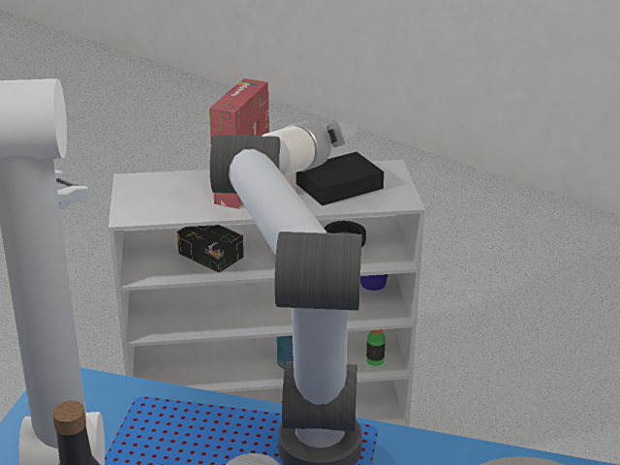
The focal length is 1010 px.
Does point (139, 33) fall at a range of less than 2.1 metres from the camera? nope
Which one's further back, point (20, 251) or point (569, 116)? point (569, 116)
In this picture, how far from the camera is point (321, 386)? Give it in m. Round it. roughly 1.2 metres
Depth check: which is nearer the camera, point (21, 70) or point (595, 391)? point (595, 391)
